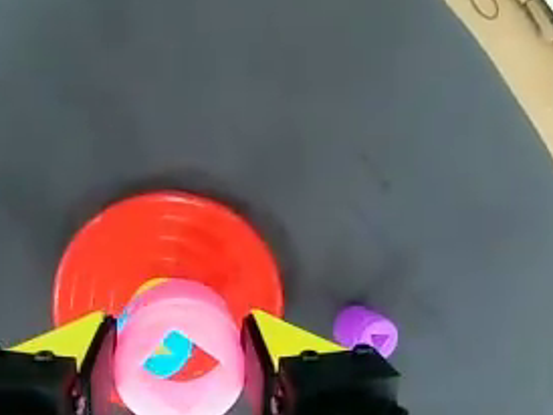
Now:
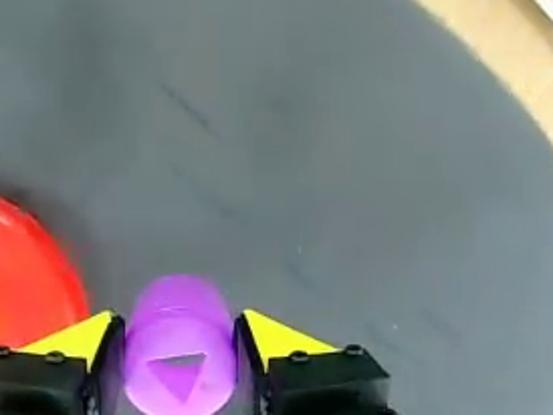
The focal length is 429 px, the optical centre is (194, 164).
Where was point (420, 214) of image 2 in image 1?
[498, 274]
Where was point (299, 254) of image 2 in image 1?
[423, 288]
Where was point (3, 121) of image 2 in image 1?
[235, 150]
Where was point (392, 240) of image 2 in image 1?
[478, 288]
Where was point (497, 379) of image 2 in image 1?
[516, 401]
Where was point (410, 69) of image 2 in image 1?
[513, 170]
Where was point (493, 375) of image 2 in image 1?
[514, 397]
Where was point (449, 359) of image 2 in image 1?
[491, 378]
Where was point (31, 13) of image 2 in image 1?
[264, 62]
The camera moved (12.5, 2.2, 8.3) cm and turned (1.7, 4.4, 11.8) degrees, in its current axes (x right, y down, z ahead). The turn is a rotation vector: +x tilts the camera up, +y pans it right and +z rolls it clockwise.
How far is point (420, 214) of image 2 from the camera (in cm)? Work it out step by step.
In image 1: (498, 274)
Lens distortion: too large to triangulate
Depth by eye ≈ 24.6 cm
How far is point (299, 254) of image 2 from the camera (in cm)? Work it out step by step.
In image 1: (423, 288)
Lens distortion: too large to triangulate
Depth by eye ≈ 24.0 cm
